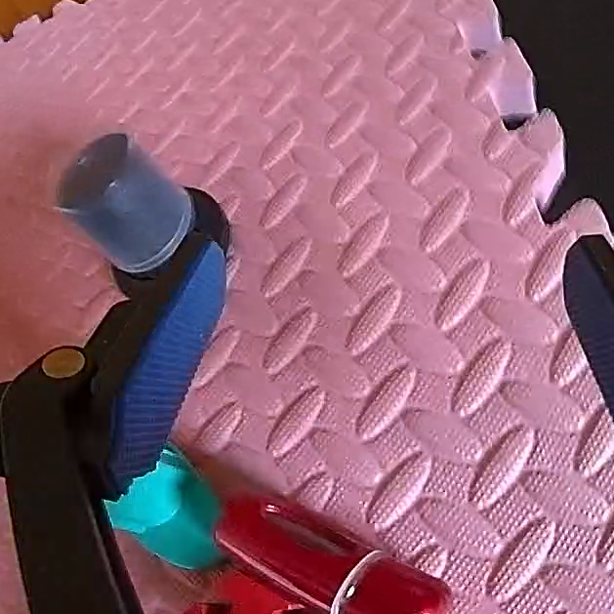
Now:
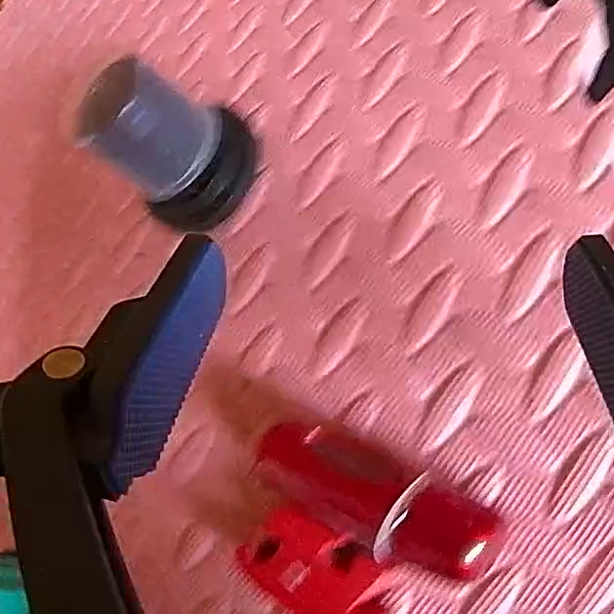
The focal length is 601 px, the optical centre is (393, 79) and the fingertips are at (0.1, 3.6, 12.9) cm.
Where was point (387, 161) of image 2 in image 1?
[353, 260]
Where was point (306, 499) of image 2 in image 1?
[258, 566]
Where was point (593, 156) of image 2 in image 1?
[545, 272]
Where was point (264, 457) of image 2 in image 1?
[219, 526]
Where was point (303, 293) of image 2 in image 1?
[264, 377]
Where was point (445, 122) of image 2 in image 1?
[410, 229]
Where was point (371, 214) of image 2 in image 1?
[334, 308]
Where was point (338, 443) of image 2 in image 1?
[293, 516]
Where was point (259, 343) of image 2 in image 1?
[218, 418]
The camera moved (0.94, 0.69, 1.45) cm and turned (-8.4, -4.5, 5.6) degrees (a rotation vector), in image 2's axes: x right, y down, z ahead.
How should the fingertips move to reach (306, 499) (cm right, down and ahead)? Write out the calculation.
In image 1: (258, 566)
Lens distortion: too large to triangulate
Estimated depth ≈ 13.2 cm
Right of the camera ≈ -2.4 cm
Down from the camera ≈ 11.3 cm
From the fingertips = (right, down, depth) - fingertips = (-2.4, 11.3, 13.2) - (0.1, 3.6, 12.9) = (-2.5, 7.7, 0.3) cm
Between the fingers? no
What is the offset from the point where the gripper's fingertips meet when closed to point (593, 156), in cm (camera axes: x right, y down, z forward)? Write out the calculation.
In image 1: (545, 272)
Lens distortion: too large to triangulate
Estimated depth ≈ 18.1 cm
Right of the camera ≈ 6.3 cm
Down from the camera ≈ 2.4 cm
From the fingertips = (right, down, depth) - fingertips = (6.3, 2.4, 18.1) - (0.1, 3.6, 12.9) = (6.2, -1.2, 5.2) cm
Between the fingers? no
